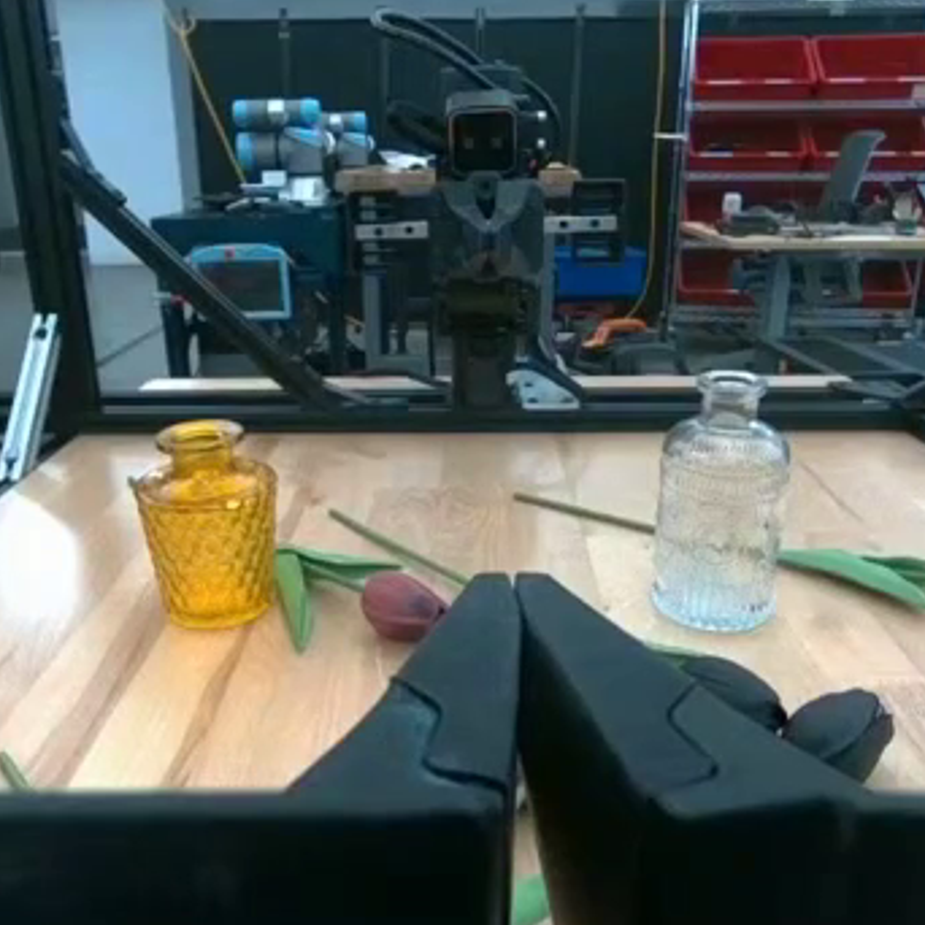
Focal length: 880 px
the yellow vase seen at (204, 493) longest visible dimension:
10.7 cm
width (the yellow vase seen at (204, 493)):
6.5 cm
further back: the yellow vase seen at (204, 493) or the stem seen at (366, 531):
the stem
